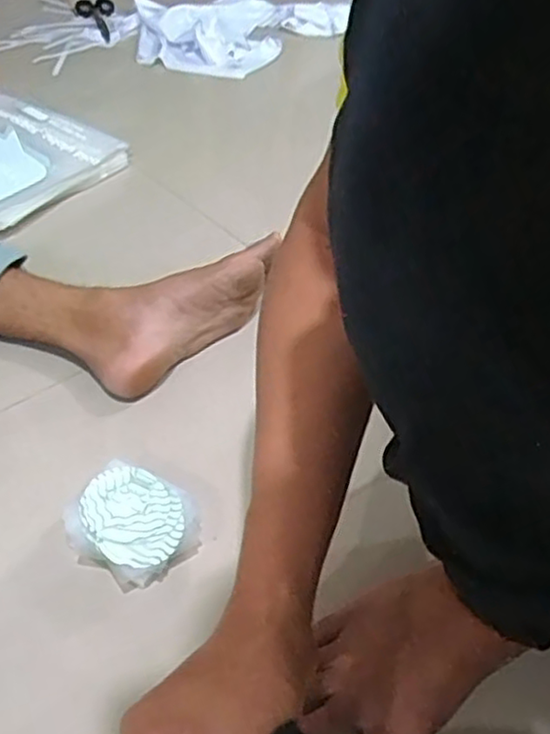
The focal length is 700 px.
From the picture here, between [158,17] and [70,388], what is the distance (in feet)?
2.997

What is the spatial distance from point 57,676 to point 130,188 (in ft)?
2.206

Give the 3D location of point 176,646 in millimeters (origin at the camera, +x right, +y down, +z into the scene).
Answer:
(-75, 211, 502)

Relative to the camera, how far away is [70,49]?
1230 millimetres

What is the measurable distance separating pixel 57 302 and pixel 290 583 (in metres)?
0.426

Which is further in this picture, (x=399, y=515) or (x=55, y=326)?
(x=55, y=326)

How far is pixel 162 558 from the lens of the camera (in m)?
0.521

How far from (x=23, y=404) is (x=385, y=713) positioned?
41.8 centimetres

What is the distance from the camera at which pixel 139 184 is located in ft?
3.160

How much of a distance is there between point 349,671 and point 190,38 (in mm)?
1119

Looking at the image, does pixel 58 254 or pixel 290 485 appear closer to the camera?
pixel 290 485

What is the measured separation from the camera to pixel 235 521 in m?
0.583

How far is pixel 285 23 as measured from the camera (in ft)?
4.411

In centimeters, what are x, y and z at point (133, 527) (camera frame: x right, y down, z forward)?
(-11.3, 12.8, 53.4)

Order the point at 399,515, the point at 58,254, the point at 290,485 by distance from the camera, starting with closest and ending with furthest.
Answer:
the point at 290,485, the point at 399,515, the point at 58,254

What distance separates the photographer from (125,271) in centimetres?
89.4

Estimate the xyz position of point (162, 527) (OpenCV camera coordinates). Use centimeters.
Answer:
(-9.0, 12.8, 53.7)

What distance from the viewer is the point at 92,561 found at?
0.534 metres

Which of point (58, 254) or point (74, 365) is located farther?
point (58, 254)

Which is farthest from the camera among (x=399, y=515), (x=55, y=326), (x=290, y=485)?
(x=55, y=326)

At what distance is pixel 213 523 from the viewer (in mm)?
577

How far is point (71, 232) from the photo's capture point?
87.4cm

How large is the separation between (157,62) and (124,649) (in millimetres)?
1033
